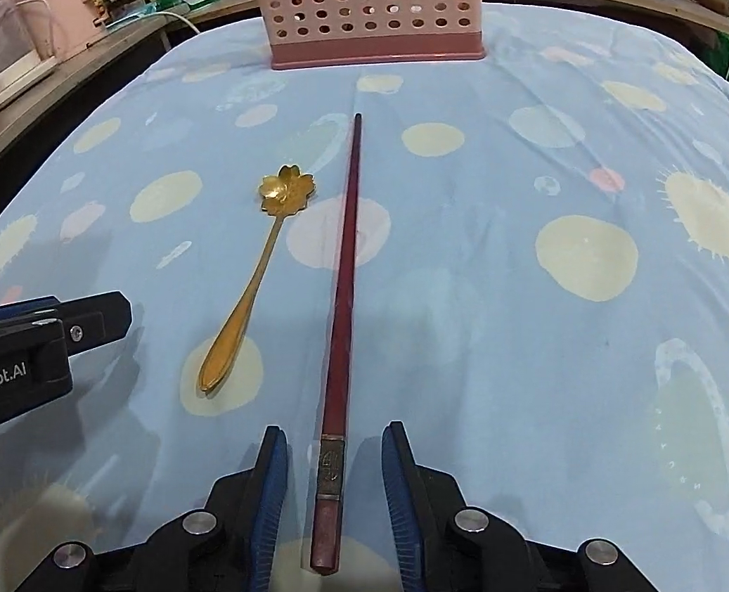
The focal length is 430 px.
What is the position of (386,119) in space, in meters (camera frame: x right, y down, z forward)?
(0.014, -0.107, 0.248)

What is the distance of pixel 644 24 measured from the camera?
0.55m

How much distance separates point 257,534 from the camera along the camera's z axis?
0.245 ft

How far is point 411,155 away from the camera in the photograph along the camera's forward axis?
0.22m

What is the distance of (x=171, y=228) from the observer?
0.689 feet

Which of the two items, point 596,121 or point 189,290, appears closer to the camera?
point 189,290

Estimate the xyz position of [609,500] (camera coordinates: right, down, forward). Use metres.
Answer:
(0.073, 0.058, 0.103)

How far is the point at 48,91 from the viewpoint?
398mm

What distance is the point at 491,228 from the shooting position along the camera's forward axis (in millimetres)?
178

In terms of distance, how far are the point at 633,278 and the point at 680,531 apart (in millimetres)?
98

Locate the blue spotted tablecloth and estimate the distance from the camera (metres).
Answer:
[578,351], 0.136 metres

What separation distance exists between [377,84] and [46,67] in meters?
0.60

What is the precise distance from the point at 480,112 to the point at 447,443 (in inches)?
7.99

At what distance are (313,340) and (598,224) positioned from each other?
0.436 ft

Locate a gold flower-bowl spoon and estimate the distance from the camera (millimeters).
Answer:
(256, 275), 179 millimeters

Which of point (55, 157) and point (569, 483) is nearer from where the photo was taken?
point (569, 483)

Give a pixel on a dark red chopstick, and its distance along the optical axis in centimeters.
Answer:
[344, 280], 16.7 centimeters

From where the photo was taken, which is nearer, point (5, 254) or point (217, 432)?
point (217, 432)

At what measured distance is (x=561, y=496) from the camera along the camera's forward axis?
10.7 centimetres

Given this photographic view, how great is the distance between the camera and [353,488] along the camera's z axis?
4.61 inches
